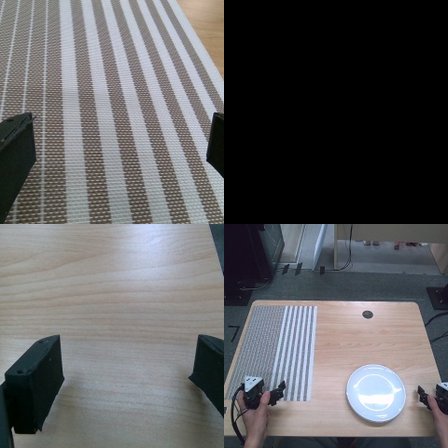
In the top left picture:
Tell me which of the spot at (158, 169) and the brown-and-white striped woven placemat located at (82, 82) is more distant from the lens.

the brown-and-white striped woven placemat located at (82, 82)

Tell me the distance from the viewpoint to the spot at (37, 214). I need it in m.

about 0.102 metres

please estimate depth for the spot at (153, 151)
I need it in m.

about 0.139 metres

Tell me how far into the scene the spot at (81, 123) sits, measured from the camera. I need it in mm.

about 137 millimetres

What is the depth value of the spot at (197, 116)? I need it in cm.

about 16.9 centimetres

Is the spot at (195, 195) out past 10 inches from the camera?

no

